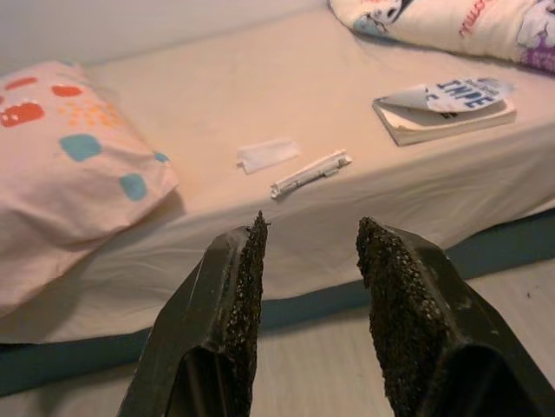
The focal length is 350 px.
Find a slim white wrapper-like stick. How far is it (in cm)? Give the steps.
Pixel: (310, 174)
Opposite edges: (270, 194), (348, 155)
Apparent size = √((348 - 270)² + (194 - 155)²) = 87 px
Real size ≈ 15.2 cm
Depth = focal length · real size / apparent size = 350 · 15.2 / 87 = 61.1 cm
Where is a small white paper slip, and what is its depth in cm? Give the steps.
Pixel: (269, 154)
Opposite edges: (237, 162), (299, 147)
Apparent size = √((299 - 237)² + (162 - 147)²) = 64 px
Real size ≈ 12.1 cm
Depth = focal length · real size / apparent size = 350 · 12.1 / 64 = 66.2 cm
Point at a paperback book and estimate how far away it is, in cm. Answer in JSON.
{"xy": [447, 109], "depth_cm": 59.5}
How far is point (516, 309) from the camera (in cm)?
83.1
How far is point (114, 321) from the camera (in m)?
0.69
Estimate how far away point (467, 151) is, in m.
0.59
